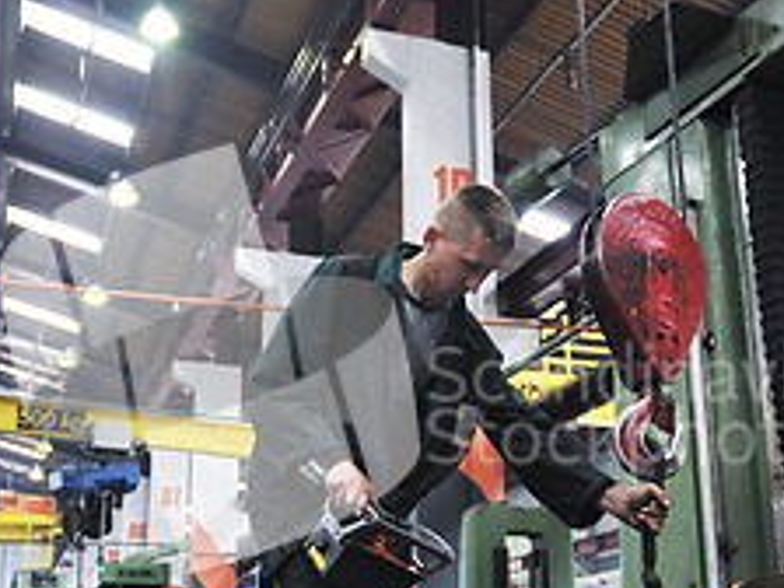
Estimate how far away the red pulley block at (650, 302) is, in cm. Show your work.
Endpoints: (629, 193), (668, 385)
Actual size ≈ 28.4 cm
Apparent size = √((668 - 629)² + (385 - 193)²) = 196 px
Focal length ≈ 1200 px
Depth = focal length · actual size / apparent size = 1200 · 28.4 / 196 = 173.9 cm
